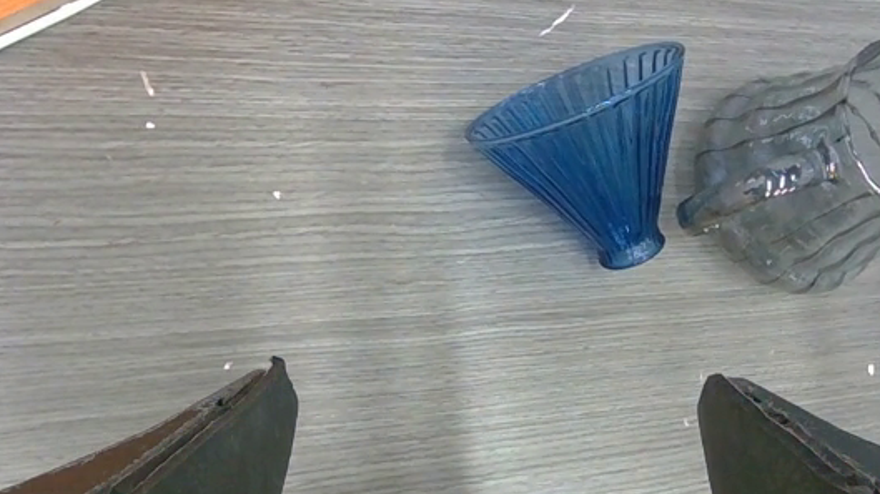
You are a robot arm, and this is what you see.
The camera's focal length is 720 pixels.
Need the left-right offset of the blue cone dripper near x=576, y=133 wrt the fingertips.
A: 3 centimeters left
B: 3 centimeters right
B: 3 centimeters right
